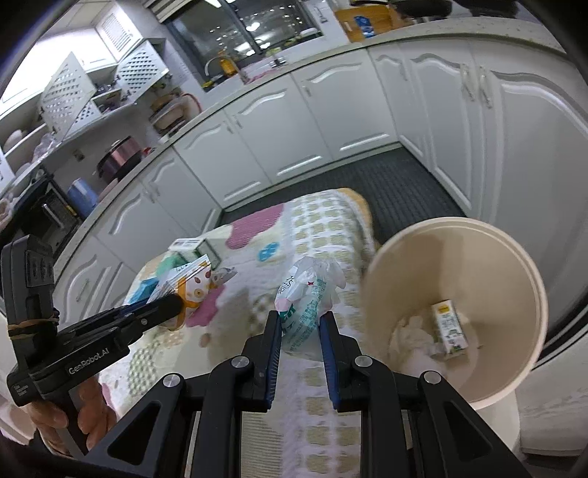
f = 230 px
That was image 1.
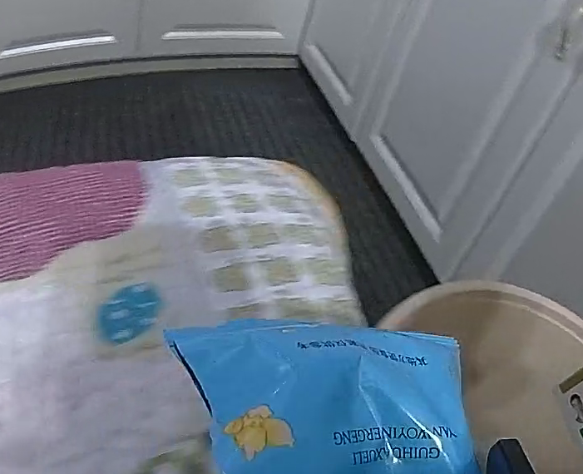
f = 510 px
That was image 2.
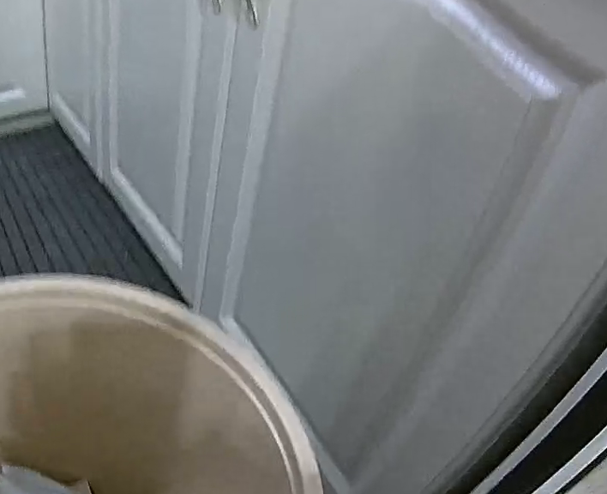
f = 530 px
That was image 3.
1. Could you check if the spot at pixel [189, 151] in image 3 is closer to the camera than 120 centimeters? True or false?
true
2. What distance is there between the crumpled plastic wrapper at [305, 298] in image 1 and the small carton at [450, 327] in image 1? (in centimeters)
The distance separating the crumpled plastic wrapper at [305, 298] in image 1 and the small carton at [450, 327] in image 1 is roughly 39.7 centimeters.
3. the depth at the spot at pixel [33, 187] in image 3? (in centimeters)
The spot at pixel [33, 187] in image 3 lies at roughly 112.0 centimeters from the camera.
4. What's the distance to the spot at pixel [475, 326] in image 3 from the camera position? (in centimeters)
The spot at pixel [475, 326] in image 3 sits 39.6 centimeters from the camera.
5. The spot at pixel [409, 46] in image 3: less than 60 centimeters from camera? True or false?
true
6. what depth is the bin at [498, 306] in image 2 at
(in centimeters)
The depth of the bin at [498, 306] in image 2 is 37.5 centimeters.
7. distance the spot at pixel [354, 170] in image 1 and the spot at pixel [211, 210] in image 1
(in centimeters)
The distance of the spot at pixel [354, 170] in image 1 from the spot at pixel [211, 210] in image 1 is about 104.7 centimeters.
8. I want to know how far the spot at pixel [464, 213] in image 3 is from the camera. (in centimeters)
The depth of the spot at pixel [464, 213] in image 3 is 38.5 centimeters.
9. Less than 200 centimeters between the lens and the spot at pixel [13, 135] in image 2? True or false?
true
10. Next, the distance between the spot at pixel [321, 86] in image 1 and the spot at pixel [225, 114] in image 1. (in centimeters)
A straight line from the spot at pixel [321, 86] in image 1 to the spot at pixel [225, 114] in image 1 would be 59.7 centimeters long.
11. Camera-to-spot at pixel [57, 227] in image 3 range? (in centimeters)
The camera depth at the spot at pixel [57, 227] in image 3 is 101.3 centimeters.
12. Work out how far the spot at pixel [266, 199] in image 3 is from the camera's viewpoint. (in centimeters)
Measured from the camera, the spot at pixel [266, 199] in image 3 is 60.0 centimeters away.
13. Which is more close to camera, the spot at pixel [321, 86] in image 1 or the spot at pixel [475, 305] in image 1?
Looking at the spot at pixel [321, 86] in image 1 and the spot at pixel [475, 305] in image 1, the camera sits closer to the spot at pixel [475, 305] in image 1.
